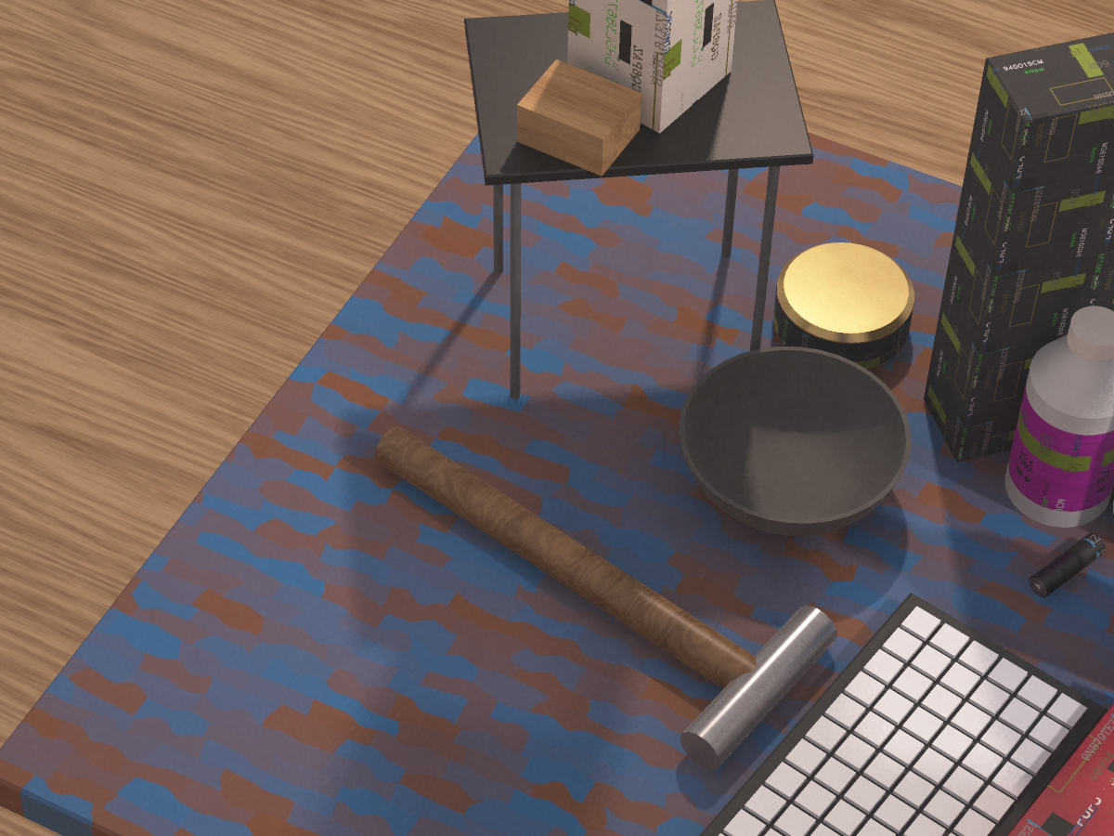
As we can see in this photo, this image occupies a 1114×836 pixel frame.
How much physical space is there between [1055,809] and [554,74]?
1.576ft

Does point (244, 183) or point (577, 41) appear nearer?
point (577, 41)

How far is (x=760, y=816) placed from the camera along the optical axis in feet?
4.579

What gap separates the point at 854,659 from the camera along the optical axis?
1.466 metres

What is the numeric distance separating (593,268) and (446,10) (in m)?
1.131

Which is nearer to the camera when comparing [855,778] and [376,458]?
[855,778]

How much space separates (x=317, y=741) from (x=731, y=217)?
1.458 ft

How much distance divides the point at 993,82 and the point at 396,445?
40.8cm

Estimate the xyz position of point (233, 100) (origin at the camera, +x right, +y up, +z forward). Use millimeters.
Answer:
(-326, 320, 2656)

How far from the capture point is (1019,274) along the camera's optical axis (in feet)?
4.792

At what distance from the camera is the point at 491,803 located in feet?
4.651

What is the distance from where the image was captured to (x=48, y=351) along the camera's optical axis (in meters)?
2.431

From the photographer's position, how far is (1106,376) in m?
1.467

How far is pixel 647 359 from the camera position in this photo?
1.628 meters

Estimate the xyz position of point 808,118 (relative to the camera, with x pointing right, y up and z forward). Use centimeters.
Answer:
(25.3, 30.1, 265.2)

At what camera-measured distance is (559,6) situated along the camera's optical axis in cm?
275.7

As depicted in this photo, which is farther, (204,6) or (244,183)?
(204,6)
